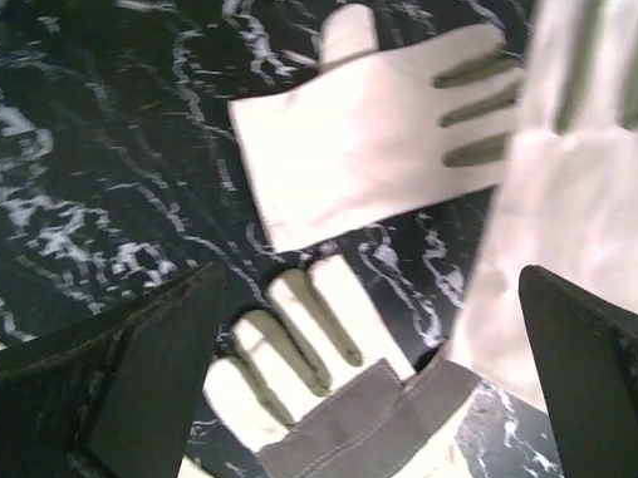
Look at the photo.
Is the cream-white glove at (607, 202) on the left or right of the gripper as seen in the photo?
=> Looks like right.
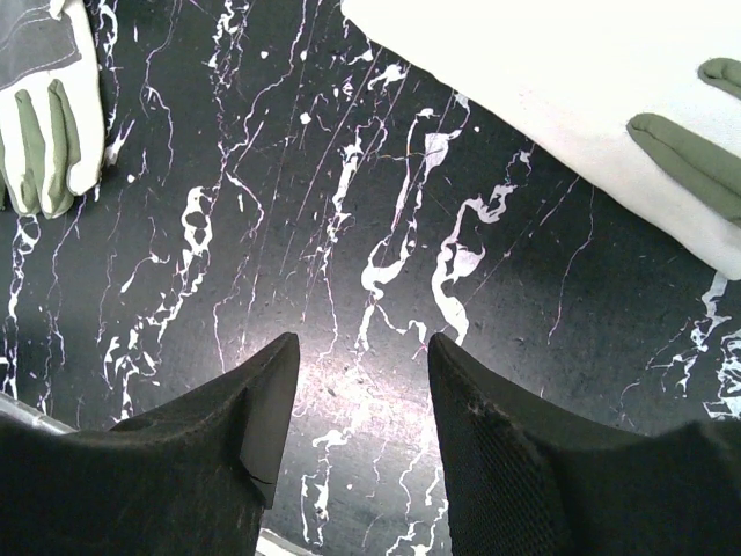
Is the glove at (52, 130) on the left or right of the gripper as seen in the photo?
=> Looks like left.
